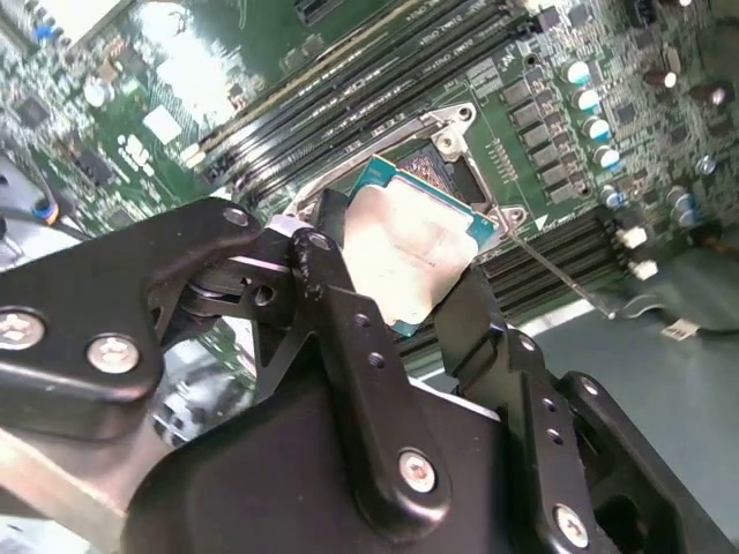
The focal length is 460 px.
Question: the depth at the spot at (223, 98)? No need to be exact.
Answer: Around 8 in

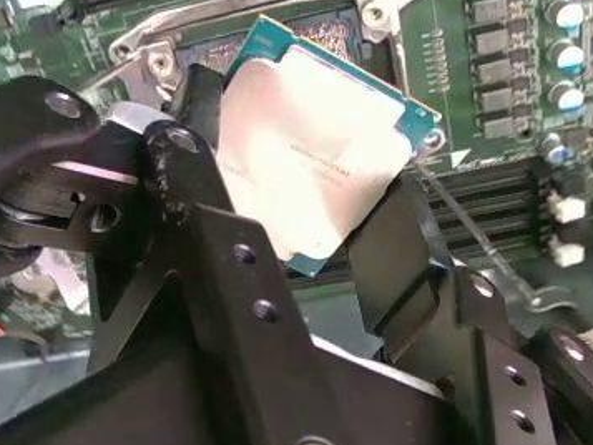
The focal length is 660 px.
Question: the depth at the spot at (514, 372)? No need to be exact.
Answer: Around 4 in

